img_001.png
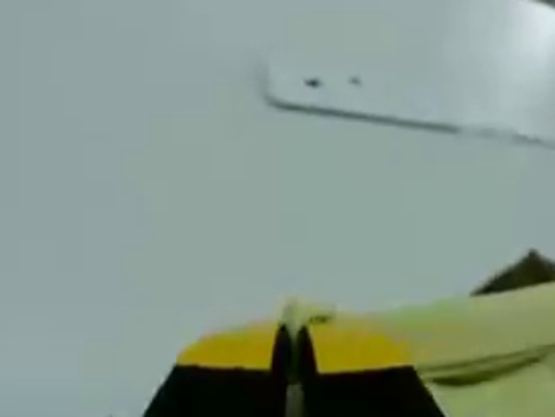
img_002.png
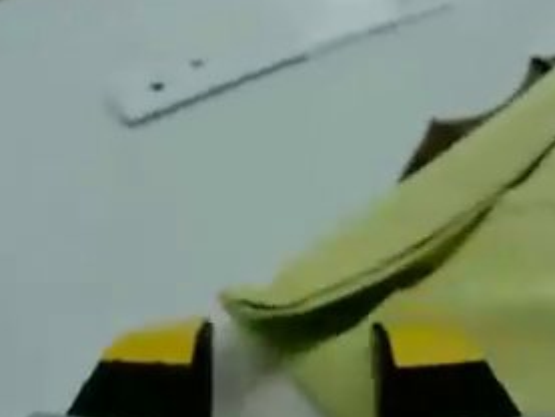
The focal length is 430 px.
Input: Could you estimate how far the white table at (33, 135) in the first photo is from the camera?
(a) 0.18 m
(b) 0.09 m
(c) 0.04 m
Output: (a) 0.18 m
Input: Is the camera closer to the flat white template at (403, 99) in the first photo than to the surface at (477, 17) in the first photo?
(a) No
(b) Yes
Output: (b) Yes
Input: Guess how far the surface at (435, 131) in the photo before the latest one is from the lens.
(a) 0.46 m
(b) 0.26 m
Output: (b) 0.26 m
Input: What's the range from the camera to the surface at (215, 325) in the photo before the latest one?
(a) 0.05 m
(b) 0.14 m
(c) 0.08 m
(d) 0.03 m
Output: (b) 0.14 m
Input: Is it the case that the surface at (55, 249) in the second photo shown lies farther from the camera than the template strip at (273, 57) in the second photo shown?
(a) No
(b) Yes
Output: (a) No
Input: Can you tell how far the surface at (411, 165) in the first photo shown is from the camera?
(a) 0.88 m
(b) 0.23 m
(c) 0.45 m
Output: (b) 0.23 m
